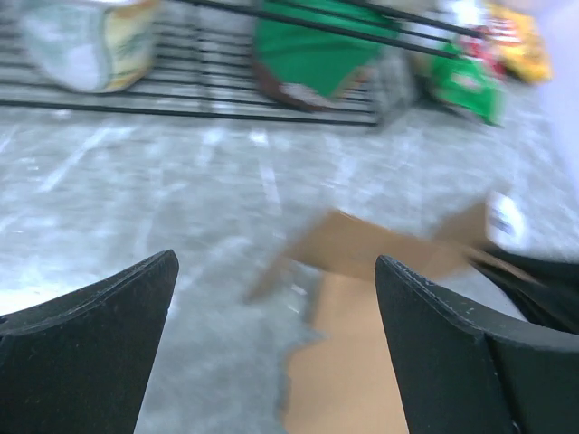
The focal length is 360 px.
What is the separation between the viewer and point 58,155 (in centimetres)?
28.3

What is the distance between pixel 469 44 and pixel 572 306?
33.0 centimetres

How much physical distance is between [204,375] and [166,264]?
18.3 cm

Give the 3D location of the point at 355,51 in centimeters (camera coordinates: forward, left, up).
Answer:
(30.1, -5.7, 14.3)

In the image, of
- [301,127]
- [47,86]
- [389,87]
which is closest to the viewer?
[47,86]

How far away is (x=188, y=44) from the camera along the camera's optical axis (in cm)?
35.8

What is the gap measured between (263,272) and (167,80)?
20.6 centimetres

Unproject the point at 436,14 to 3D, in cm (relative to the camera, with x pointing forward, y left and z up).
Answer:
(44.3, -18.7, 26.0)

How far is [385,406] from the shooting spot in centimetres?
34.6

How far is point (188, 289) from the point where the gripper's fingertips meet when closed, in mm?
172

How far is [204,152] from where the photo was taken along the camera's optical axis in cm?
33.8

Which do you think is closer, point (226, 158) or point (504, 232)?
point (226, 158)

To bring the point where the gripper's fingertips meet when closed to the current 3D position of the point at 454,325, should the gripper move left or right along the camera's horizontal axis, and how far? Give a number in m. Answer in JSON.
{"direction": "right", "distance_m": 0.043}

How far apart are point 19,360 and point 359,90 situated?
0.451 meters

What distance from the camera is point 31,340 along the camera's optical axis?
0.067 m

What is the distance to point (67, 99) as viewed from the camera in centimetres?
29.5

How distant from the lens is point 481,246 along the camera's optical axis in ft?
0.952

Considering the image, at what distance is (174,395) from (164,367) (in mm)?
23

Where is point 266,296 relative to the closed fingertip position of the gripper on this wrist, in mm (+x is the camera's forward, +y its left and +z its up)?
(176, 14, -53)

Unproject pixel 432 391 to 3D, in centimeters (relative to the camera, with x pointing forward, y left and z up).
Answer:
(8.9, -3.7, -4.3)

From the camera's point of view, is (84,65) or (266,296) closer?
(84,65)

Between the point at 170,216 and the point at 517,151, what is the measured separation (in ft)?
1.844

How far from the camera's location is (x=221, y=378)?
0.948 feet

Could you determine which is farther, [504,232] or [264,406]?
[504,232]

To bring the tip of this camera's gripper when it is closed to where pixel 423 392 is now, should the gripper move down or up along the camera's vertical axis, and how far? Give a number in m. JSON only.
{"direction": "down", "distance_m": 0.029}

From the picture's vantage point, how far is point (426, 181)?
461 millimetres

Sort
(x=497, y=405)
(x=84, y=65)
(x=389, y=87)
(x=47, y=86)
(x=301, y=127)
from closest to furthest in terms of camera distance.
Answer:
(x=497, y=405) < (x=84, y=65) < (x=47, y=86) < (x=301, y=127) < (x=389, y=87)
